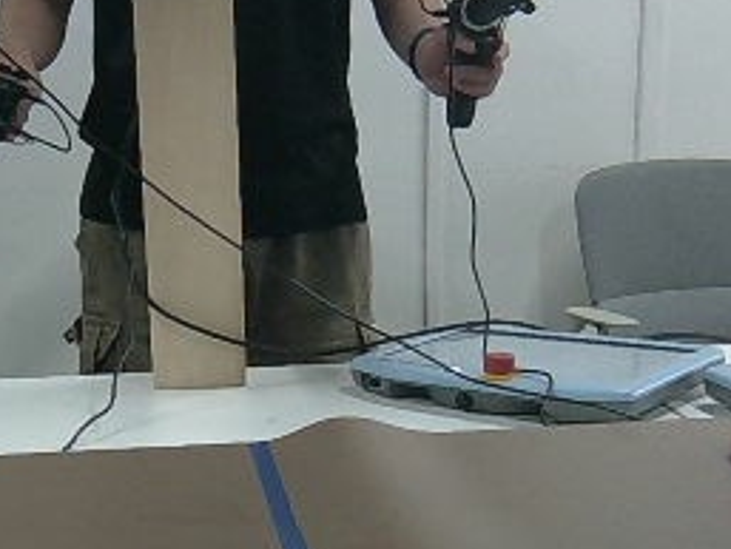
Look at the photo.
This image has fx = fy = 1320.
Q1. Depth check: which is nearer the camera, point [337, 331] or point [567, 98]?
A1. Point [337, 331].

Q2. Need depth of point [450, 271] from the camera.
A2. Maybe 2.68 m.

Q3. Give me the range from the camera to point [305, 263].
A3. It's roughly 1.70 m from the lens.

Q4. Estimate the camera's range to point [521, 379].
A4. Maybe 1.18 m.

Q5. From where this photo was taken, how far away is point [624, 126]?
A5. Around 2.73 m.

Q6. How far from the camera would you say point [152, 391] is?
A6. Close to 1.30 m.

